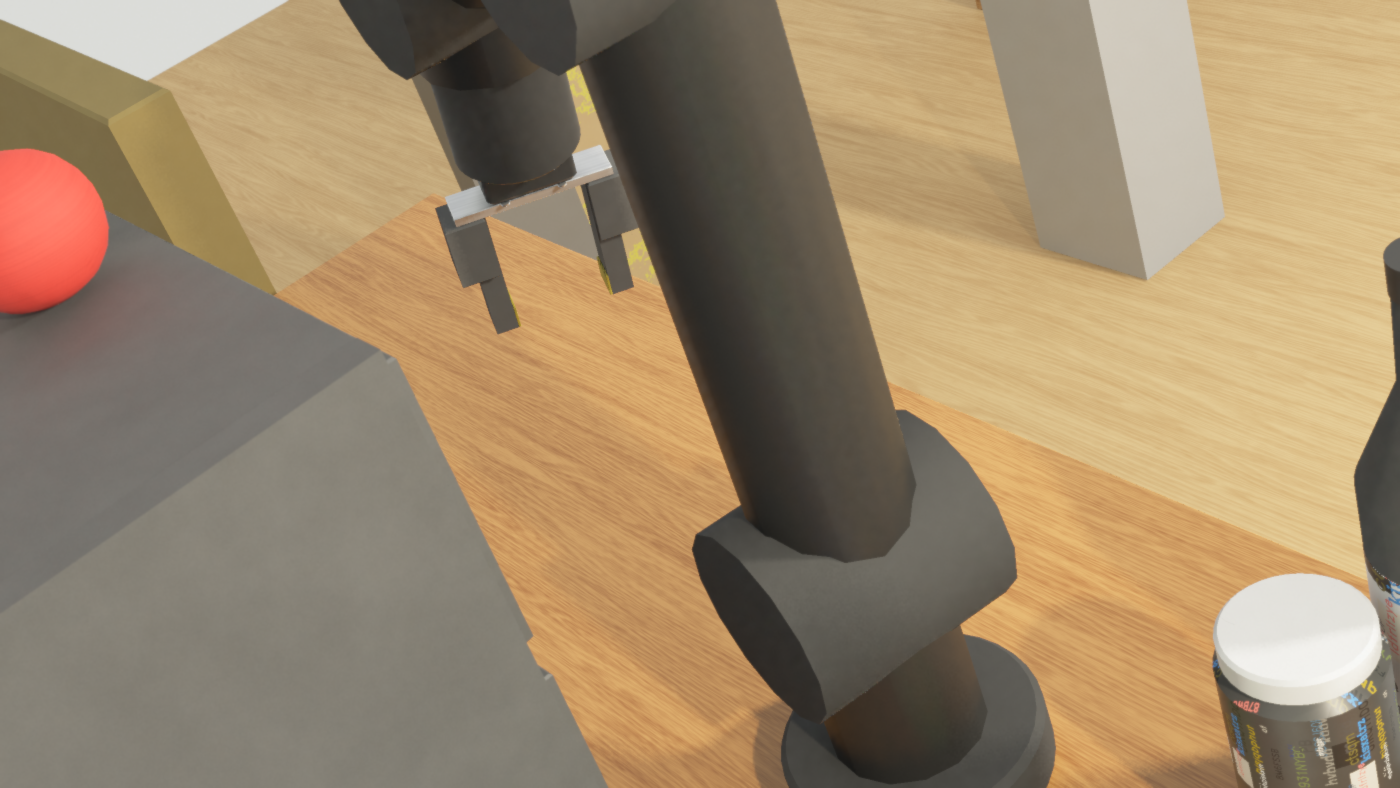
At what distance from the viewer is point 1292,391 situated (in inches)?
96.07

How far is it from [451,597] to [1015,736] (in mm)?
423

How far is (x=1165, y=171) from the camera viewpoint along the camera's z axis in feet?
8.83

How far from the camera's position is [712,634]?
113.9cm

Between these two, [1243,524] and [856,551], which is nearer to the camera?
[856,551]

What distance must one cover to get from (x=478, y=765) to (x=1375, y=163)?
2.47 metres

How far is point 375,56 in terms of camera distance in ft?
14.81

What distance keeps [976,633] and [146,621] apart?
61.5 centimetres

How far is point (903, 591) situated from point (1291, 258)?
198.8cm

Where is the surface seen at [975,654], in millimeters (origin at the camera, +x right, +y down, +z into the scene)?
(150, 142, 1004)

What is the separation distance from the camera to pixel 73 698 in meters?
0.54

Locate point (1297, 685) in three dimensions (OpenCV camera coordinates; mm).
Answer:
(252, 123, 775)

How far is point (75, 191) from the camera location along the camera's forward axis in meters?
0.66

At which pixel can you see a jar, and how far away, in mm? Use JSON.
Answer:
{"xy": [1306, 686], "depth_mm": 774}

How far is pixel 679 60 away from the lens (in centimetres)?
70.5

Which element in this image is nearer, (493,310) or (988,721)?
(988,721)

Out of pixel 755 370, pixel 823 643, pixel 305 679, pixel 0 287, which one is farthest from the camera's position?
pixel 823 643

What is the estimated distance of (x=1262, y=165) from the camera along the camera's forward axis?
2.90 m
